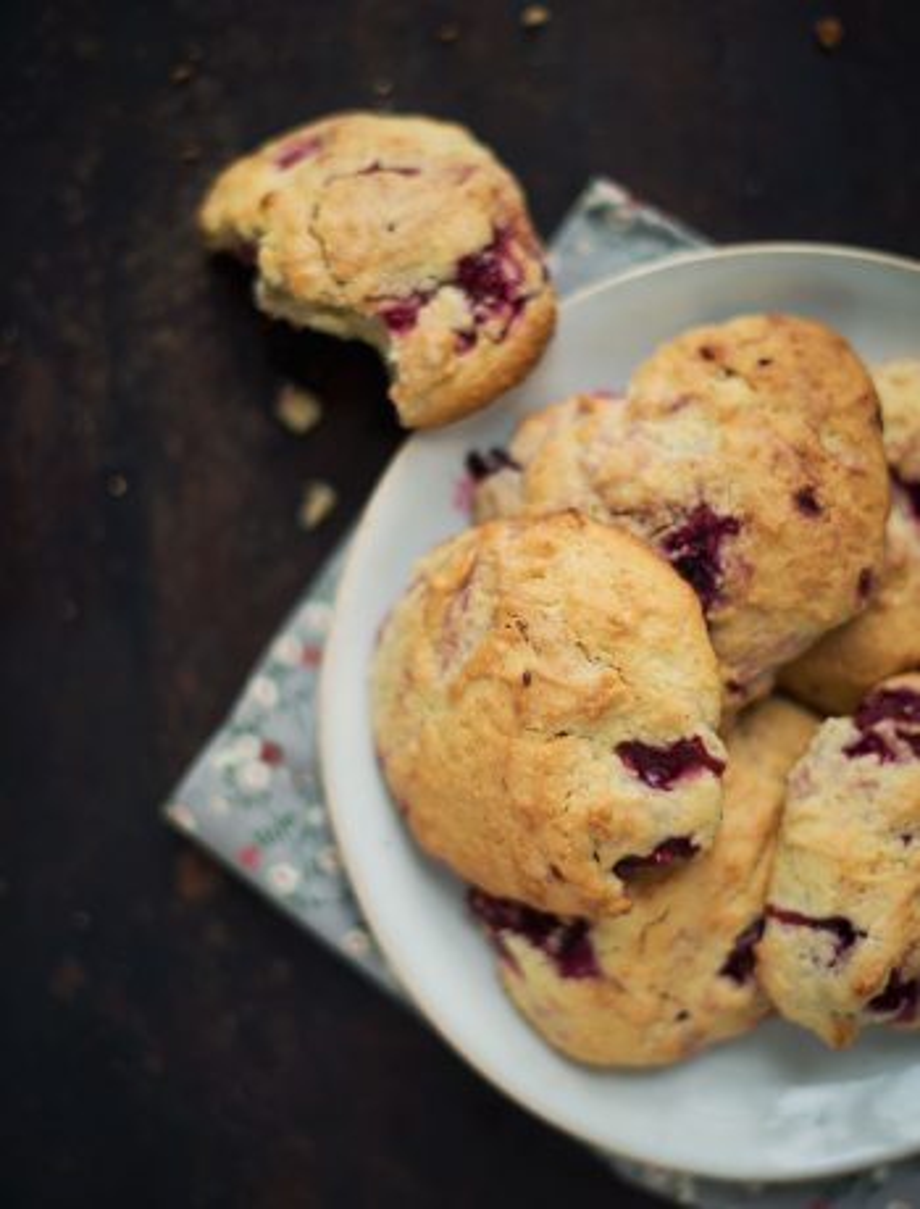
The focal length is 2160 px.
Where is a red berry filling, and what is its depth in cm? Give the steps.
Pixel: (537, 934)
Endpoints: (469, 900), (600, 971)
Apparent span = √((600 - 469)² + (971 - 900)²) = 149 px
Actual span ≈ 3.2 cm
Distance from the camera = focal length × actual span / apparent span = 2160 × 3.2 / 149 = 46.4 cm
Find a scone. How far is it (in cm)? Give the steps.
Pixel: (729, 479)
Endpoints: (555, 406), (881, 553)
Apparent span = √((881 - 555)² + (553 - 406)²) = 358 px
Actual span ≈ 7.3 cm
Distance from the camera = focal length × actual span / apparent span = 2160 × 7.3 / 358 = 44.0 cm
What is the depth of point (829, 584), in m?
0.435
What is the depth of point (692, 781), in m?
0.429
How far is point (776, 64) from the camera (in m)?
0.524
